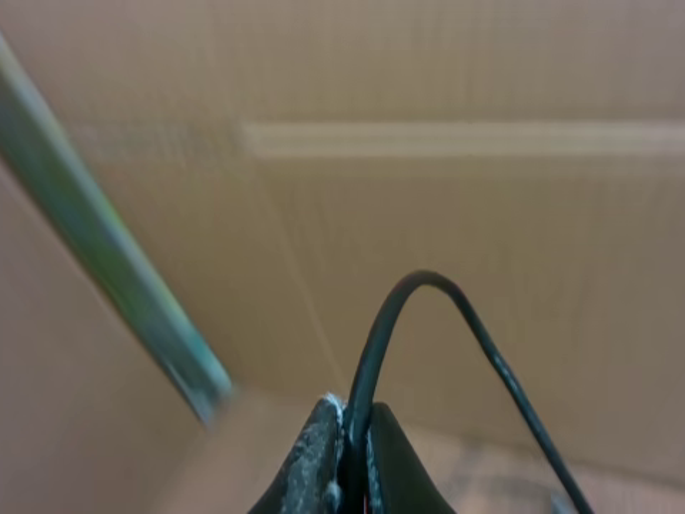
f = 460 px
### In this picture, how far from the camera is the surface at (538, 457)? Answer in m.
about 0.537 m

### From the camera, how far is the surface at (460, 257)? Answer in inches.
about 14.7 in

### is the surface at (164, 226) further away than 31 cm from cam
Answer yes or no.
yes

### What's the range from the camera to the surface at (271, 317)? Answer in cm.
about 56.1 cm

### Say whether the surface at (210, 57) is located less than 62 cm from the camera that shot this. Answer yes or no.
yes

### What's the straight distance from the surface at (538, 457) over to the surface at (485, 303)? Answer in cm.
about 26.3 cm

